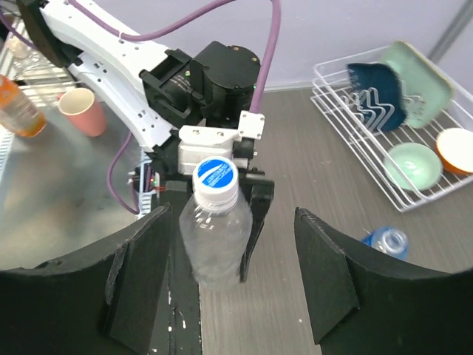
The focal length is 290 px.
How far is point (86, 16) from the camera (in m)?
0.37
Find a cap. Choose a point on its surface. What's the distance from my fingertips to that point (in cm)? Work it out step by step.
Where the fingertips would meet: pixel (232, 212), depth ≈ 14.9 cm
Cap: pixel (216, 174), depth ≈ 19.0 cm
Ahead = object depth − fingertip depth = 19.0 − 14.9 = 4.1 cm
Right of the fingertips ≈ -1.1 cm
Down from the fingertips ≈ -2.0 cm
Total distance = √(ahead² + right² + down²) = √(4.1² + (-1.1)² + (-2.0)²) = 4.7 cm
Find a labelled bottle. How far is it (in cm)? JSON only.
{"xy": [20, 116], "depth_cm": 69.0}
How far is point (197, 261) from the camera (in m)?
0.26
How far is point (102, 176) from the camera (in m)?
0.70
